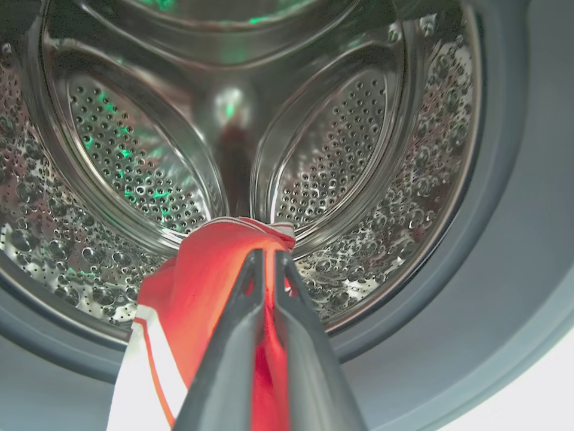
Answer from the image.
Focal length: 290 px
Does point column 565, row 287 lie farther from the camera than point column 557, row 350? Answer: no
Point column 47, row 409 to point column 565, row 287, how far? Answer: 10.1 inches
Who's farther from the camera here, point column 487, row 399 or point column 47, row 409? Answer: point column 487, row 399
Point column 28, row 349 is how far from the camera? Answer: 6.3 inches
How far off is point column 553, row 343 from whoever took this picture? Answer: 5.7 inches
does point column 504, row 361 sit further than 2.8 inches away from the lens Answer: yes
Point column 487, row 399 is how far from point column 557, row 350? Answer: 1.8 inches
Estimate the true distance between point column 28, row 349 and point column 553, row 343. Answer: 11.5 inches
